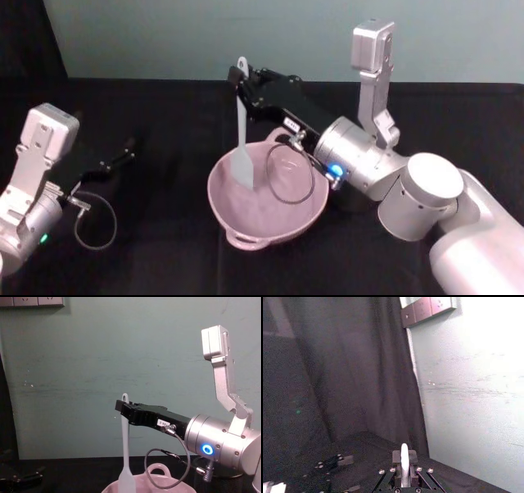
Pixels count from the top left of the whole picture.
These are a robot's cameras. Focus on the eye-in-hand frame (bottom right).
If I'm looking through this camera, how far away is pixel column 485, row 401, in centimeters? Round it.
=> 62 centimeters.
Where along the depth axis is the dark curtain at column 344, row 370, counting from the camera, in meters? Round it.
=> 0.76 meters.
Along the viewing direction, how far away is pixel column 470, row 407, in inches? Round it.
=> 27 inches.
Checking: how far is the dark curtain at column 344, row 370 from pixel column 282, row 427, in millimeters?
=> 350 millimeters.
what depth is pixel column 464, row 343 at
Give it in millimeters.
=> 629 millimeters.
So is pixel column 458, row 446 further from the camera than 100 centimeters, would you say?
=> No.
